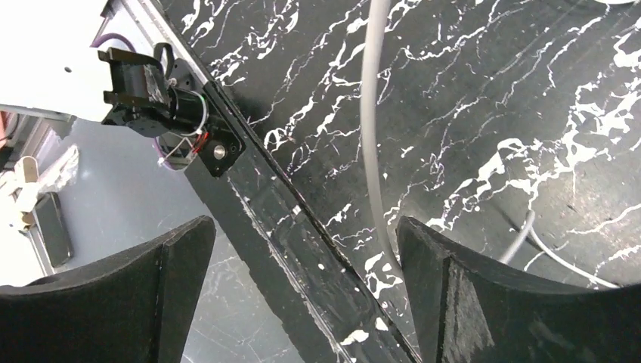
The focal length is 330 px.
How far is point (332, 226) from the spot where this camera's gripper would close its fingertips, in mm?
245

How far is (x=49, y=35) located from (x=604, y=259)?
0.843 m

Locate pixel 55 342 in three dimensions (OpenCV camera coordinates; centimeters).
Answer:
(-5.0, 2.9, 6.1)

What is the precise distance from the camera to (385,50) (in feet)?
1.195

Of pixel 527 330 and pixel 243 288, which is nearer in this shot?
pixel 527 330

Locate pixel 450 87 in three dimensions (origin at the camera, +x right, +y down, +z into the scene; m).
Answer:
(0.133, -0.100, 0.333)

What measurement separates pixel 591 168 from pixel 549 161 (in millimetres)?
31

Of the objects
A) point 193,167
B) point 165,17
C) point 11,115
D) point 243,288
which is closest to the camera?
point 243,288

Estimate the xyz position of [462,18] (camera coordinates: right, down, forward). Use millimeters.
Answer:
(143, -168, 329)

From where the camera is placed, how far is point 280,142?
426 millimetres

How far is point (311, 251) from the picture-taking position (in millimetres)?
404

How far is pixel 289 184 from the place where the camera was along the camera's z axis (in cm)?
42.0

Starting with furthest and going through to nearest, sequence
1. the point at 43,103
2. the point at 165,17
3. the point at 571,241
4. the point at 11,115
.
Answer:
1. the point at 11,115
2. the point at 165,17
3. the point at 43,103
4. the point at 571,241

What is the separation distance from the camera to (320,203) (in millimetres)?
398

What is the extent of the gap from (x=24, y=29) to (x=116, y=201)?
320mm

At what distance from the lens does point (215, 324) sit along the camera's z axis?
47.2 cm

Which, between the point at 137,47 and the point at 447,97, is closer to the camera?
the point at 447,97

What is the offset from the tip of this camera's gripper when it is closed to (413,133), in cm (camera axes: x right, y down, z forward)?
(10.7, -7.2, 20.0)

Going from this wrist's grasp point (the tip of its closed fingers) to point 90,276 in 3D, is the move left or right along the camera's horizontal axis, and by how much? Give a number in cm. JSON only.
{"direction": "left", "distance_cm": 4.8}

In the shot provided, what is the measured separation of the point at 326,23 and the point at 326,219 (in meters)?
0.238

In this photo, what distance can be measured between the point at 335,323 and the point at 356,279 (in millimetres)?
61

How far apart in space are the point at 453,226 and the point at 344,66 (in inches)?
8.59

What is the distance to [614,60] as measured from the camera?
0.902 ft

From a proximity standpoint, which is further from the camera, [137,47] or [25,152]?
[25,152]

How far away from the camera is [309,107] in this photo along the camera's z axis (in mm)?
407

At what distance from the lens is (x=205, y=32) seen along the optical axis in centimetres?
48.9

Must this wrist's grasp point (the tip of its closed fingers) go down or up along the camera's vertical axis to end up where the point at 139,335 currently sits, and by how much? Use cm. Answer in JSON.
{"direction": "down", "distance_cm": 2.3}
